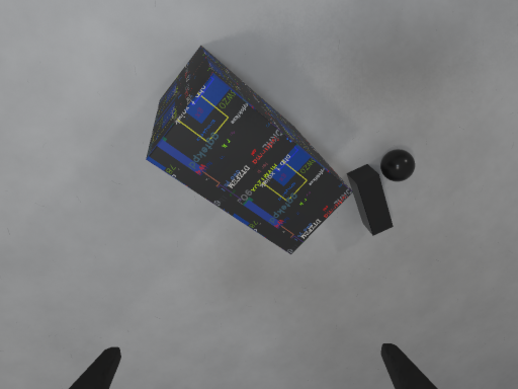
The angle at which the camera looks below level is 61°.
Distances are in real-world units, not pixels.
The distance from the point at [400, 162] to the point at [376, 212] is 7.4 cm.
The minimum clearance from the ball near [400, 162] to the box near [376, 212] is 1.0 cm.
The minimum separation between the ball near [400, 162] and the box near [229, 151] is 12.5 cm.
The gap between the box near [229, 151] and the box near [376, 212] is 10.2 cm.
